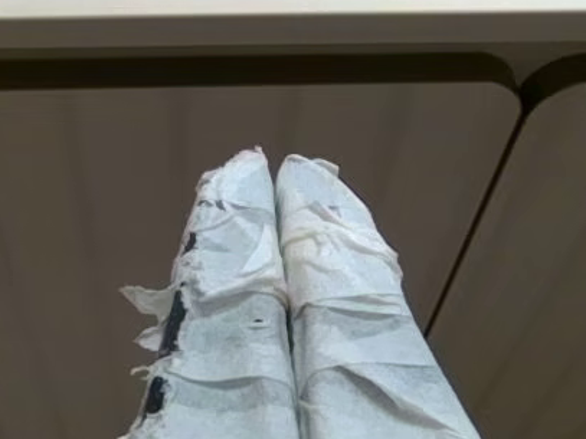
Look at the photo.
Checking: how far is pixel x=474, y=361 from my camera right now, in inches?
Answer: 24.1 in
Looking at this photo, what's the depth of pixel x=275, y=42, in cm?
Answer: 36.1 cm
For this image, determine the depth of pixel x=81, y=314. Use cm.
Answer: 52.6 cm
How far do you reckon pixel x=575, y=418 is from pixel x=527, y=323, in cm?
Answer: 17.3 cm
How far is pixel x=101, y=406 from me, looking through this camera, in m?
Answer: 0.636 m
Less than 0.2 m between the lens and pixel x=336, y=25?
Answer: No
